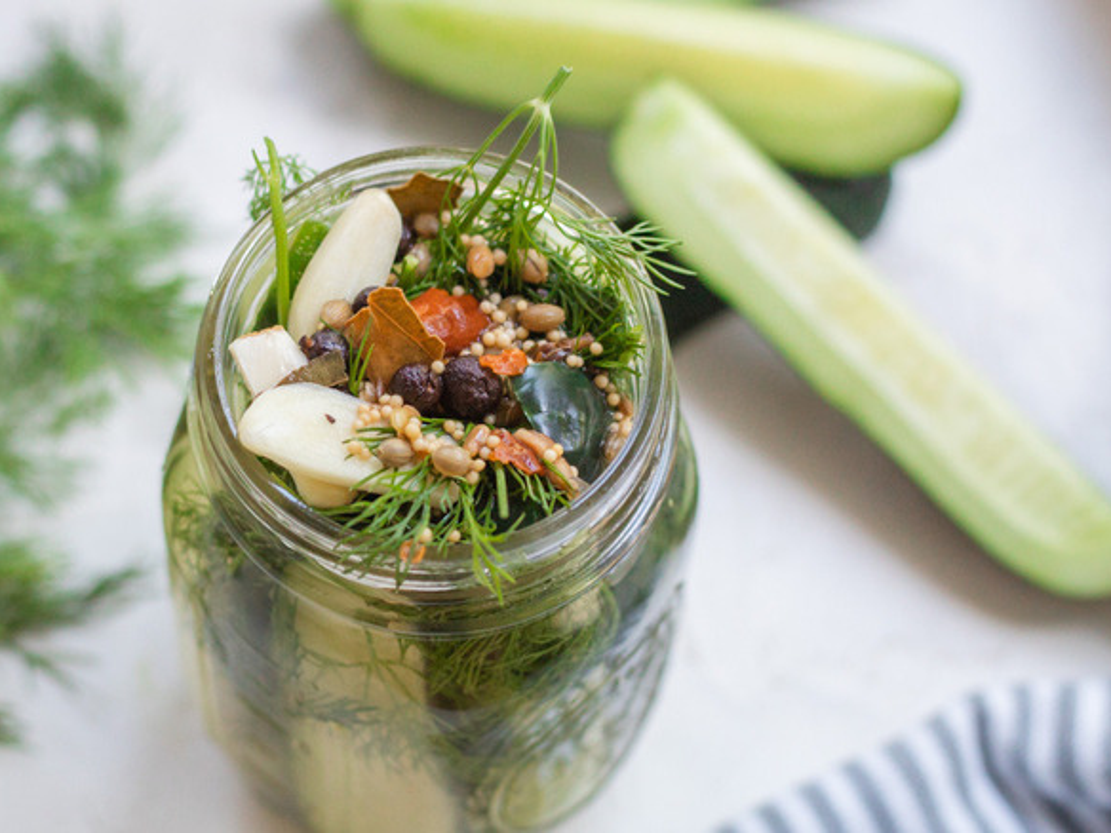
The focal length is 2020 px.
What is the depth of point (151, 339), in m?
0.42
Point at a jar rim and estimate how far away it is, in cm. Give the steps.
Location: (324, 531)
Edge pixels: (221, 272), (617, 554)
Size in pixels = √((617 − 221)² + (554 − 272)²) = 486 px
Real size ≈ 6.6 cm
Distance from the camera = focal length × real size / size in pixels = 2020 × 6.6 / 486 = 27.4 cm
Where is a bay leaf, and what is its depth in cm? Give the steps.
Location: (390, 335)
Edge pixels: (364, 309), (430, 362)
Size in pixels = √((430 − 364)² + (362 − 309)²) = 85 px
Real size ≈ 1.2 cm
Distance from the camera = focal length × real size / size in pixels = 2020 × 1.2 / 85 = 28.5 cm
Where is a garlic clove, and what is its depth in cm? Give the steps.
Location: (347, 259)
Edge pixels: (290, 333), (392, 202)
Size in pixels = √((392 − 290)² + (333 − 202)²) = 166 px
Real size ≈ 2.4 cm
Distance from the camera = focal length × real size / size in pixels = 2020 × 2.4 / 166 = 29.2 cm
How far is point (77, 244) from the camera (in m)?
0.43
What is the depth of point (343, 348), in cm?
27.9
